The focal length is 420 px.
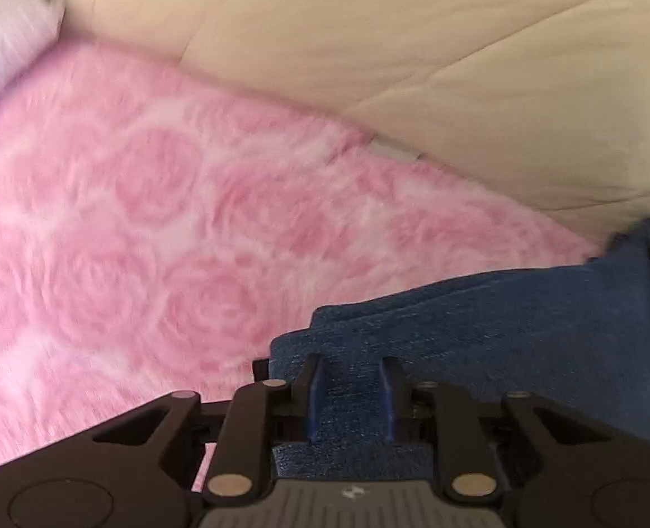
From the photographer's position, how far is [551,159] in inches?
11.27

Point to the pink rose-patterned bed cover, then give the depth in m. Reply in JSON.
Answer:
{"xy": [136, 243], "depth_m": 0.337}

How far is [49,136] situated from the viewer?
0.398 m

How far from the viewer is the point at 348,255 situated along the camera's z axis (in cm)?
32.8

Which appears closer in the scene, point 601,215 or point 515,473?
point 515,473

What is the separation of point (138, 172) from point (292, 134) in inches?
6.06

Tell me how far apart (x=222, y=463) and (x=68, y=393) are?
29.7 centimetres

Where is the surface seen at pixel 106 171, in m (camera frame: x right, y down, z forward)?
(-0.221, -0.093, 0.371)

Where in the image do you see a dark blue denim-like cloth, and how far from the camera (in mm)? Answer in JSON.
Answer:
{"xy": [556, 332], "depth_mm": 166}

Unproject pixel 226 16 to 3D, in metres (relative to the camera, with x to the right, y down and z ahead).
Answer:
(-0.102, -0.245, 0.353)

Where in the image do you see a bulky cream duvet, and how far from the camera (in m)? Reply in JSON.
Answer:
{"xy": [445, 47], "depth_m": 0.277}

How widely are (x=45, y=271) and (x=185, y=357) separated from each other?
0.575 ft

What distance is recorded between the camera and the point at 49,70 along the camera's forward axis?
1.490 ft

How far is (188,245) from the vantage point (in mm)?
335

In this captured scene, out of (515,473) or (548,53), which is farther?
(548,53)

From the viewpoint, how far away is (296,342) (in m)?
0.164

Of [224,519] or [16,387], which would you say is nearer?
[224,519]

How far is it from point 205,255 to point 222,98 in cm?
18.3

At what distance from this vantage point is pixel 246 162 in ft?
1.201

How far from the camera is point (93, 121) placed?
401 mm
